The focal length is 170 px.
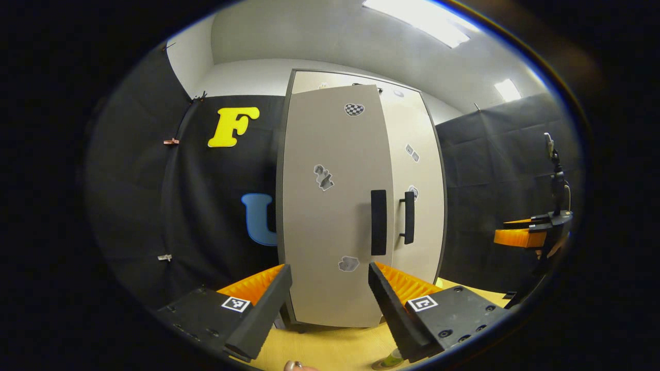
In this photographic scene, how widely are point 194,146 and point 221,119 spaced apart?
243mm

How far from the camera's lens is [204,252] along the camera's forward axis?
65.6cm

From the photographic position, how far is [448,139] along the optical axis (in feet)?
3.95

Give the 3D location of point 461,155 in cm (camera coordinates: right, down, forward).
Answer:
(114.6, -31.9, 106.8)

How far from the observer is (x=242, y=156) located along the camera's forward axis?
31.82 inches

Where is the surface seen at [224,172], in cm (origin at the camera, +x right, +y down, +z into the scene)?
(-57.0, -9.7, 75.6)

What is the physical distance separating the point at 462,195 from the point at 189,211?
76.39 inches

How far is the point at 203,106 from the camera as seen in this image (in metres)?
0.70

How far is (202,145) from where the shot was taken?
2.308ft

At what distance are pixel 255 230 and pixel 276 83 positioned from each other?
1.14 metres

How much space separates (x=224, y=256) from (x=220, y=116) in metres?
0.94

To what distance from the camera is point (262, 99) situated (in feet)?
2.89

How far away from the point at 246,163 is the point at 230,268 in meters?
0.68

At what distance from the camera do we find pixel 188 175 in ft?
2.16

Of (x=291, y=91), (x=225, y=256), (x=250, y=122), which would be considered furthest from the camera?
(x=250, y=122)

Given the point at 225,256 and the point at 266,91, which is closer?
the point at 225,256

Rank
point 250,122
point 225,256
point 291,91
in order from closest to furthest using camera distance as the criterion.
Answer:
point 291,91 → point 225,256 → point 250,122

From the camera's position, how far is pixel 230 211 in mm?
755

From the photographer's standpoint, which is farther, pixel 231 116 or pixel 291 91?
pixel 231 116

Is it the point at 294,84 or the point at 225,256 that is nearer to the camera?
the point at 294,84

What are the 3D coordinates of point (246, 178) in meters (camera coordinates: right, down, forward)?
(-0.451, -0.059, 0.810)

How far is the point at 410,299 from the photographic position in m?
0.07

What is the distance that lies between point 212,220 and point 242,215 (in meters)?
0.18
